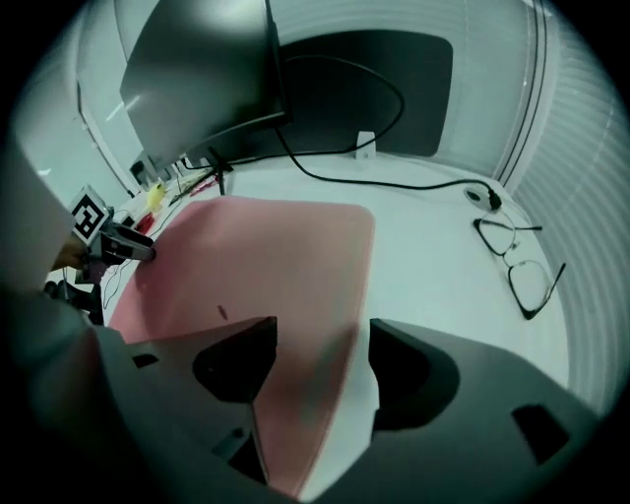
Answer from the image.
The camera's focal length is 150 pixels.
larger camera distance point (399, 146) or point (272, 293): point (399, 146)
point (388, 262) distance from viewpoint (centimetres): 14
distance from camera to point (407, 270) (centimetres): 13
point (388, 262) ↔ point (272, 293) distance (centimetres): 12
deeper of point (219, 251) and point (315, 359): point (219, 251)
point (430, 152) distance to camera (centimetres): 23
